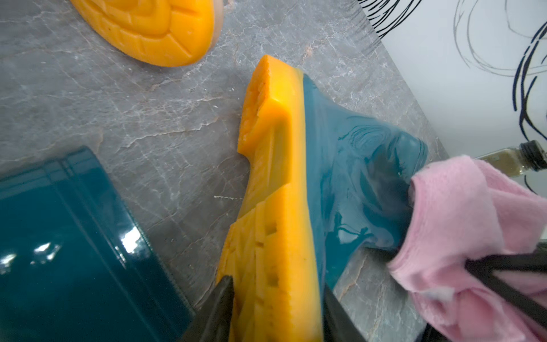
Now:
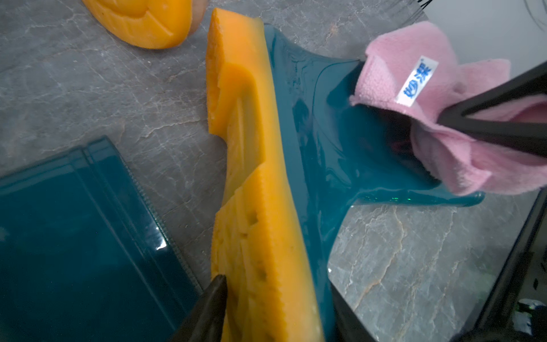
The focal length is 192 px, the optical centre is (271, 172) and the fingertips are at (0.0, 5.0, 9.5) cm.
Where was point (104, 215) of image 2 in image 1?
[88, 231]
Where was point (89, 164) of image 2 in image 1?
[69, 176]
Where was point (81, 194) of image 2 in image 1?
[62, 209]
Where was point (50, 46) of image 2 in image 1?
[13, 44]
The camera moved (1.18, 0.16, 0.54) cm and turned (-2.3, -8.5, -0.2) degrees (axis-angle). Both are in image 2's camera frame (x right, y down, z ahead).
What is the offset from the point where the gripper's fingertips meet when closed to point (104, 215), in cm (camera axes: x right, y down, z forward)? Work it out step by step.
In image 1: (88, 231)
Lens distortion: small
Without the rotation = (88, 231) rotated by (2.3, 8.5, 0.2) degrees = (137, 216)
Parallax in x = 137 - 104 = 33 px
Pixels from centre = 137 - 271 = -134 px
Depth = (focal length · move right - pixels from centre · move ahead) / parallax = (192 · 1.18 - (-134) · 0.54) / 33 = (226.56 - (-72.36)) / 33 = 298.92 / 33 = 9.1 cm
Right of the camera = (x - centre x) · depth / focal length = (104 - 271) · 9.1 / 192 = -7.9 cm
Down from the camera = (y - centre y) · depth / focal length = (215 - 172) · 9.1 / 192 = 2.0 cm
From the fingertips = (right, down, depth) - fingertips = (-7.9, 2.0, 9.1) - (0.0, 5.0, 9.5) = (-7.9, -3.0, -0.4) cm
Between the fingers? no
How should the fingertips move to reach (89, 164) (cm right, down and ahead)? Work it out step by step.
In image 1: (69, 176)
Lens distortion: small
Without the rotation = (69, 176) rotated by (2.3, 8.5, 0.2) degrees = (121, 168)
Parallax in x = 121 - 89 = 32 px
Pixels from centre = 121 - 271 = -150 px
Depth = (focal length · move right - pixels from centre · move ahead) / parallax = (192 · 1.18 - (-150) · 0.54) / 32 = (226.56 - (-81)) / 32 = 307.56 / 32 = 9.6 cm
Right of the camera = (x - centre x) · depth / focal length = (89 - 271) · 9.6 / 192 = -9.1 cm
Down from the camera = (y - centre y) · depth / focal length = (164 - 172) · 9.6 / 192 = -0.4 cm
From the fingertips = (right, down, depth) - fingertips = (-9.1, -0.4, 9.6) - (0.0, 5.0, 9.5) = (-9.1, -5.4, 0.1) cm
Between the fingers? no
